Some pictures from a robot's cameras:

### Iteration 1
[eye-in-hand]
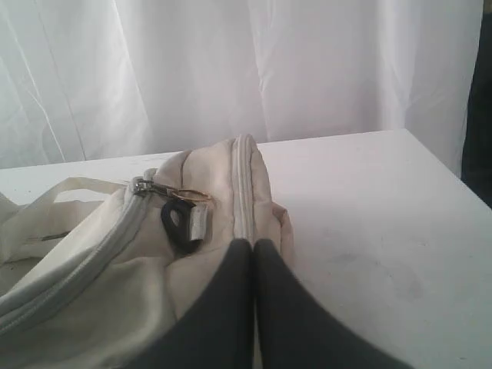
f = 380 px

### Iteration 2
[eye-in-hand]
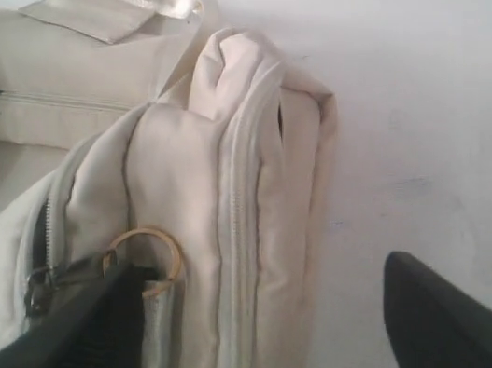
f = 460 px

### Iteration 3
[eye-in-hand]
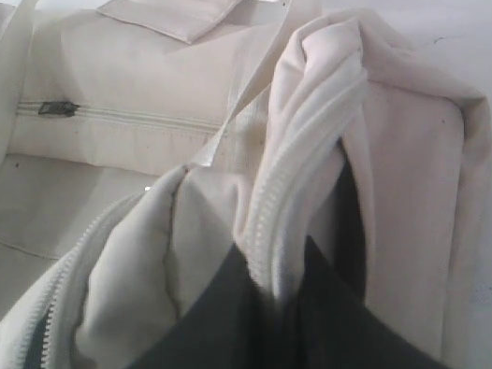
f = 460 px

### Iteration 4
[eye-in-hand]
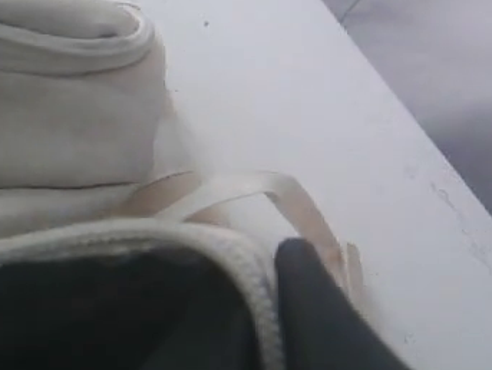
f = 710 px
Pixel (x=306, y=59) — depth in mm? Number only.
518

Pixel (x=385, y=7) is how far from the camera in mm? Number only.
582

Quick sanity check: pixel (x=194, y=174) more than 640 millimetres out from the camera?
no

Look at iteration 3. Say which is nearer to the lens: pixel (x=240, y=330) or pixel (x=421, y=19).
pixel (x=240, y=330)

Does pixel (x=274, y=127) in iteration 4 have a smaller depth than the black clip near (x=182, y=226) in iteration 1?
no

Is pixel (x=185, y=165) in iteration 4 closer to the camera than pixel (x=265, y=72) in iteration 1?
yes

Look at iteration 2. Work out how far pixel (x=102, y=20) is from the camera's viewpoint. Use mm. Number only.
367

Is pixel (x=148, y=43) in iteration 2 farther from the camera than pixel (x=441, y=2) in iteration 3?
yes

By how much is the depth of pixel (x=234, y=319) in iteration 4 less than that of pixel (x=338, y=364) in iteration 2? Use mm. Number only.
201

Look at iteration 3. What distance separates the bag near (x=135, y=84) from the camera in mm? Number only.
303

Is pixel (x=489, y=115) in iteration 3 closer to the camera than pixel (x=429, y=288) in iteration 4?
yes

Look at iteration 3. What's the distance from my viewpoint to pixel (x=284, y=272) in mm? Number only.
98

